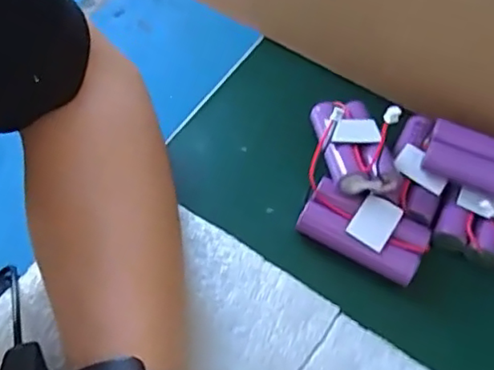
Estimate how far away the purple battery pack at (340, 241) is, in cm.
32.8
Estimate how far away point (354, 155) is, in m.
0.341
